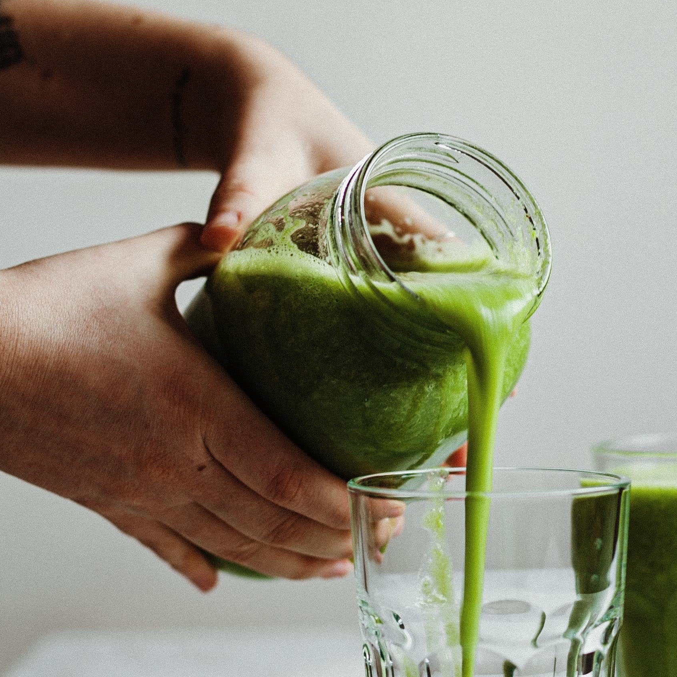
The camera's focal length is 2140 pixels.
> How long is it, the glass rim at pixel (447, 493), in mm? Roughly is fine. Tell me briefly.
Roughly 91 millimetres.
